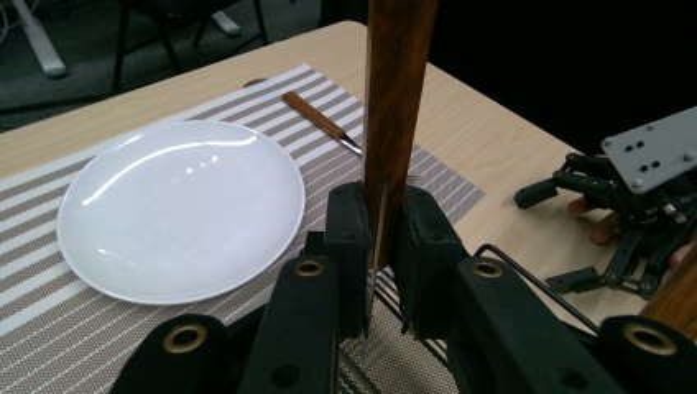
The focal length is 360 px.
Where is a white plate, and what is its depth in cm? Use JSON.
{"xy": [183, 206], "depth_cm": 32.2}
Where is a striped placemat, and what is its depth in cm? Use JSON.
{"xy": [73, 332], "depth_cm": 24.9}
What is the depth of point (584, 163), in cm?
34.5
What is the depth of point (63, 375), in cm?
23.3
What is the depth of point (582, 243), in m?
0.359
